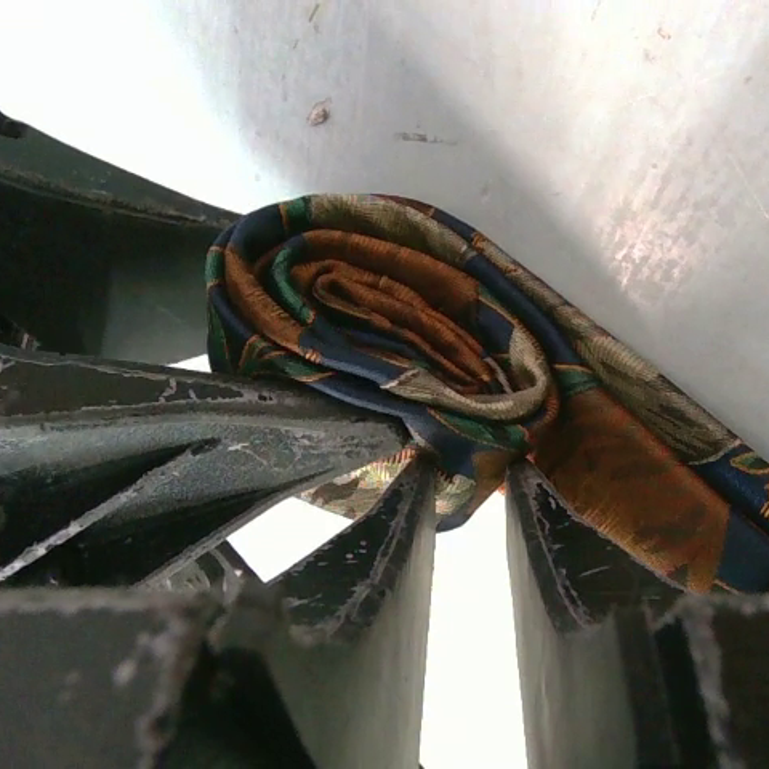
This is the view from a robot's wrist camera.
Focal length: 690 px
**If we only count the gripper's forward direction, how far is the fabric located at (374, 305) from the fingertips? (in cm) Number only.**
1.7

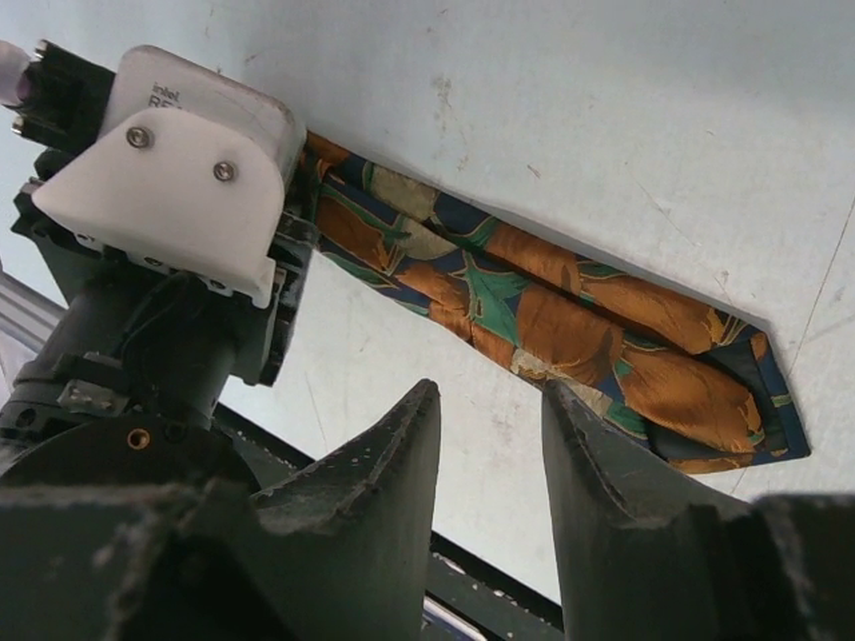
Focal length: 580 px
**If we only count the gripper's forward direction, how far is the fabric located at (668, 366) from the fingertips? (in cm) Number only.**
5.4

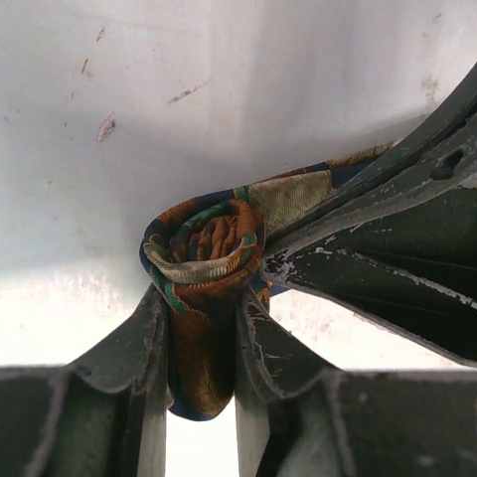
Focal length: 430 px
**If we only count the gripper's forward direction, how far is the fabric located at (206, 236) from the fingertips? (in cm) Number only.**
1.0

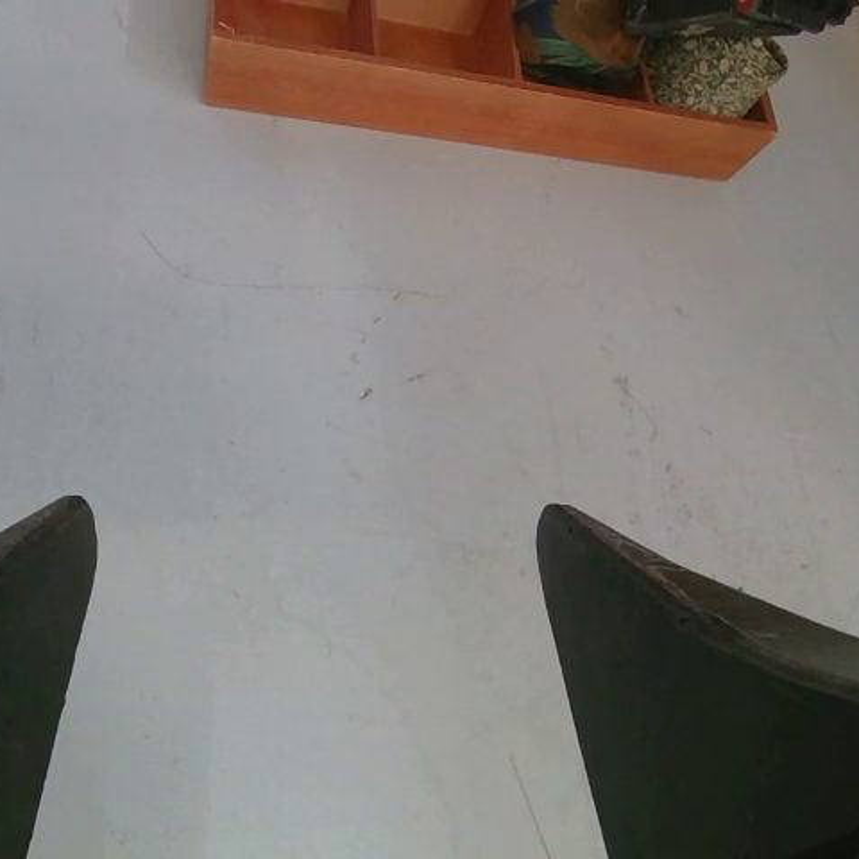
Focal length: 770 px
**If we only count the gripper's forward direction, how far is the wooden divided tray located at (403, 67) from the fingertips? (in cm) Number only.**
33.1

